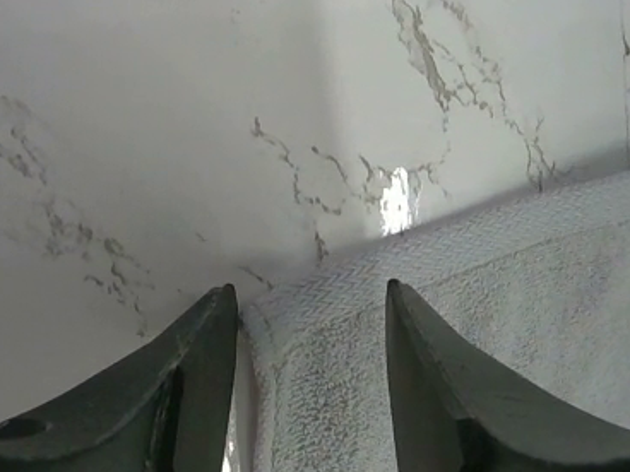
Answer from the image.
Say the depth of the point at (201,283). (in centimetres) about 15.1 centimetres
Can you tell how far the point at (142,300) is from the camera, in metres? about 0.145 metres
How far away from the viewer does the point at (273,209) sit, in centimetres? about 15.7 centimetres
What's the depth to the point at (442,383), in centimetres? about 9.0 centimetres
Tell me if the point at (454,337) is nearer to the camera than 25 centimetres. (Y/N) Y
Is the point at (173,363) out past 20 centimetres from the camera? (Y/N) N
